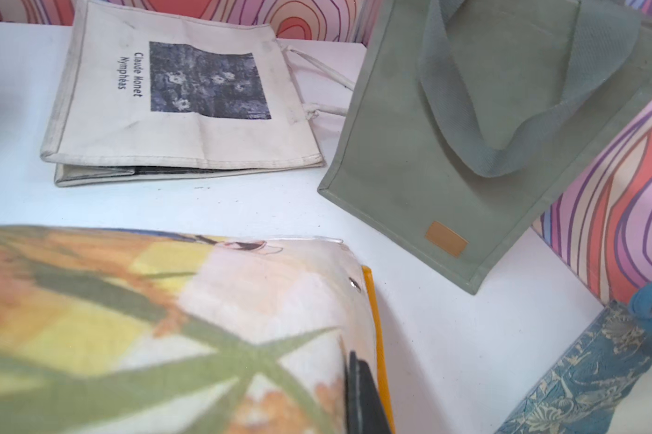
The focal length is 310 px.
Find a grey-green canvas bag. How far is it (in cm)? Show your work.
Pixel: (514, 65)
Edge pixels: (374, 29), (582, 168)
Apparent size = √((582 - 374)² + (168 - 29)²) = 250 px
Real size ≈ 25.1 cm
Distance from the camera = focal length × real size / apparent size = 310 × 25.1 / 250 = 31.1 cm
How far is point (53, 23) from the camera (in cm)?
55.2
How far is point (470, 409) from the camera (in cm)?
32.2
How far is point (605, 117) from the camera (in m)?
0.28
